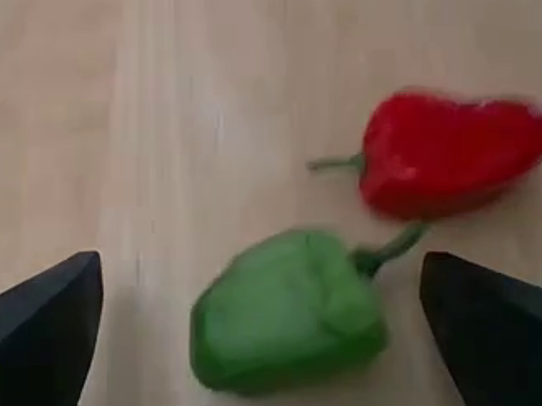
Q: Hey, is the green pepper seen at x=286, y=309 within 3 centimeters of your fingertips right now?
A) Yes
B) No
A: A)
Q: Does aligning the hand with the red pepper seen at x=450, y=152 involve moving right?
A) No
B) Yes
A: B)
